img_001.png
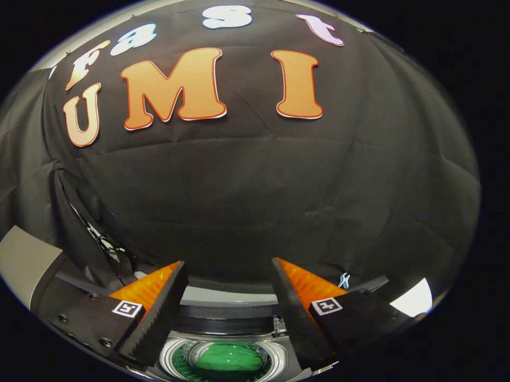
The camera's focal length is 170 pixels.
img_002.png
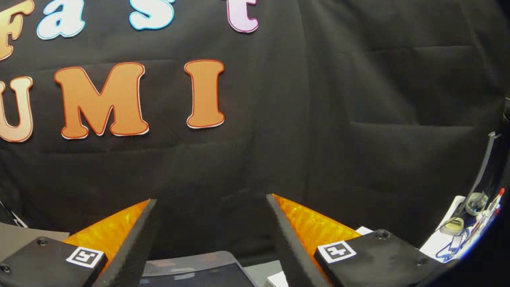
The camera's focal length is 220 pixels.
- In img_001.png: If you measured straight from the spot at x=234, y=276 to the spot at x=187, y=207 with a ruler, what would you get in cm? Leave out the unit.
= 52.0
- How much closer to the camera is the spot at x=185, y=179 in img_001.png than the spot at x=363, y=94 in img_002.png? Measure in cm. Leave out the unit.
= 30.6
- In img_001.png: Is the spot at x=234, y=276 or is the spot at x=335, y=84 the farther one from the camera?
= spot at x=234, y=276
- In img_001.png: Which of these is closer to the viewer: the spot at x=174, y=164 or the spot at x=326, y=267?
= spot at x=174, y=164
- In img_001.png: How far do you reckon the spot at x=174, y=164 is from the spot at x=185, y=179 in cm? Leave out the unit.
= 7.3
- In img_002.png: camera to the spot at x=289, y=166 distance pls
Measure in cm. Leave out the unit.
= 106.3
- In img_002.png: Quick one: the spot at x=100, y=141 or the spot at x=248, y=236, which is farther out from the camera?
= spot at x=248, y=236
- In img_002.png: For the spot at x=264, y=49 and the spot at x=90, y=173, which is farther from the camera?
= spot at x=264, y=49
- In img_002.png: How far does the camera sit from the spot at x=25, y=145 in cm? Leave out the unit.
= 53.4
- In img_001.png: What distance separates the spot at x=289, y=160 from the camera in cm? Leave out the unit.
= 55.3
